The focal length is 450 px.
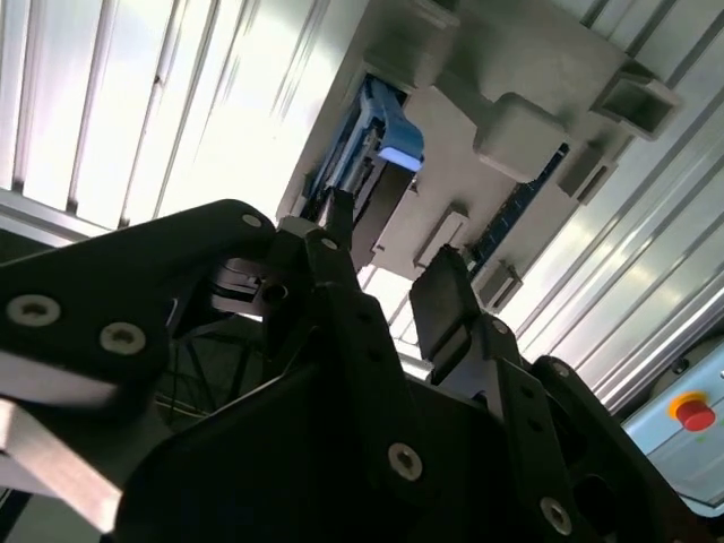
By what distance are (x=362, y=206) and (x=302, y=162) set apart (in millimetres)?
161

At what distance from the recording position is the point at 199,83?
309 mm

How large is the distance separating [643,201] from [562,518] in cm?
36.7

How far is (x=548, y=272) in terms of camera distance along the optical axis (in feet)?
1.29

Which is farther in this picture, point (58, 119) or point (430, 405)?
point (58, 119)

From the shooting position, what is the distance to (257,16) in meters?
0.29

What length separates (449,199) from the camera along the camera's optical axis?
34.7 centimetres

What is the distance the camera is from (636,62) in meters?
0.30

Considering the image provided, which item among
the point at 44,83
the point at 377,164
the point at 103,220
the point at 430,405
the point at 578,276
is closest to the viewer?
the point at 430,405

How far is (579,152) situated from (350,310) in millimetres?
308

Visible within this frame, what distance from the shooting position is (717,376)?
408 mm

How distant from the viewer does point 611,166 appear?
314mm

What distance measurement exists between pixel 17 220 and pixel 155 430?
385 millimetres

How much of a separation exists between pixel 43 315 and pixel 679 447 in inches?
22.95

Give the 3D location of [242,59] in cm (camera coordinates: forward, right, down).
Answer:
(30.1, -7.9, -14.2)

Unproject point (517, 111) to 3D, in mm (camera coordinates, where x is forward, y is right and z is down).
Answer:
(179, 63, -63)

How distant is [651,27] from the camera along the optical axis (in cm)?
29.5

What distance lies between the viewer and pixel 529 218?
0.36 metres

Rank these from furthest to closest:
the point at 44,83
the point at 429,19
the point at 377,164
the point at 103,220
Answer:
the point at 103,220 > the point at 44,83 > the point at 429,19 > the point at 377,164

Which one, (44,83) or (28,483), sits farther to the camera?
(44,83)

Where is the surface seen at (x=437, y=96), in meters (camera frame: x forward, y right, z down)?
(0.309, 0.053, -0.119)

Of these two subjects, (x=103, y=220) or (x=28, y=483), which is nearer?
(x=28, y=483)

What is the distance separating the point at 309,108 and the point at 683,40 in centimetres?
25.8
